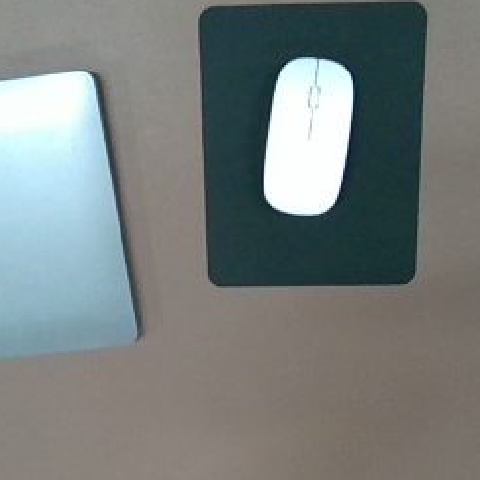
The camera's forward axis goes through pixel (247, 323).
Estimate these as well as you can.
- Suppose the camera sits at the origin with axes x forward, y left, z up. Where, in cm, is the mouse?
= [53.7, -4.6, 15.8]
